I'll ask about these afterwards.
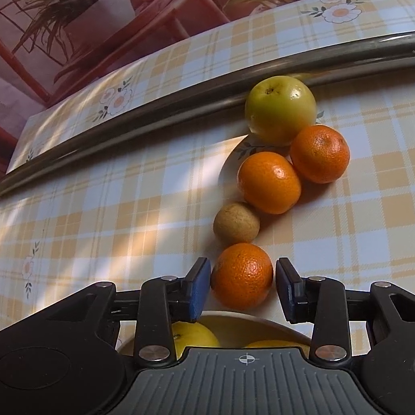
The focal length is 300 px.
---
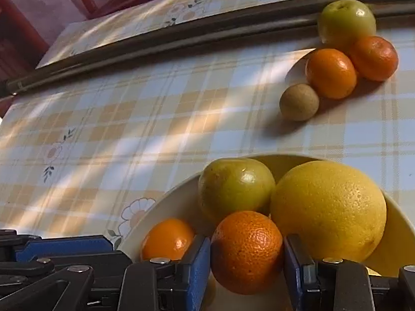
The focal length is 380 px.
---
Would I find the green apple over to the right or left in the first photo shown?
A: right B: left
A
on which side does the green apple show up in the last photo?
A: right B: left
A
